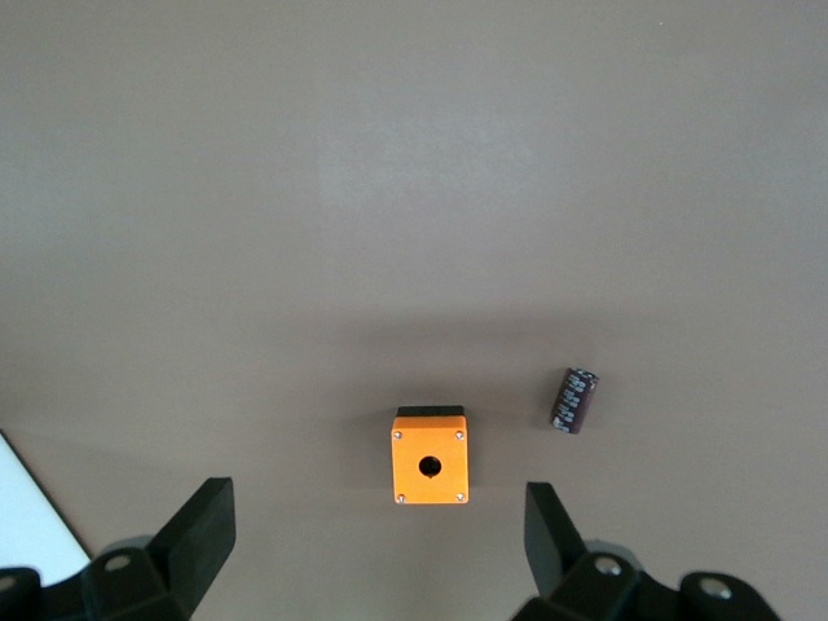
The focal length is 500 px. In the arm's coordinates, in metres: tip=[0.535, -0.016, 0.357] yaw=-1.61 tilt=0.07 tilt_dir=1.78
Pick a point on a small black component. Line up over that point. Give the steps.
Small black component: pixel (573, 399)
Where the gripper would land: (426, 324)
Offset right in the image: about 0.147 m
Offset up in the image: about -0.073 m
Image right, in the arm's axes = (cos(yaw), sin(yaw)) = (cos(-1.61), sin(-1.61)) = (-0.039, -0.999)
Image up, in the arm's axes = (-sin(yaw), cos(yaw)) = (0.999, -0.039)
Move = offset right * image right + offset up * image up = 0.147 * (-0.039, -0.999) + (-0.073) * (0.999, -0.039) = (-0.079, -0.144) m
Target = tip + move = (0.535, -0.016) + (-0.079, -0.144) = (0.456, -0.160) m
Distance to move = sqrt((-0.079)^2 + (-0.144)^2) = 0.164 m
Lined up already (within 0.02 m)? 0.164 >= 0.02, so no
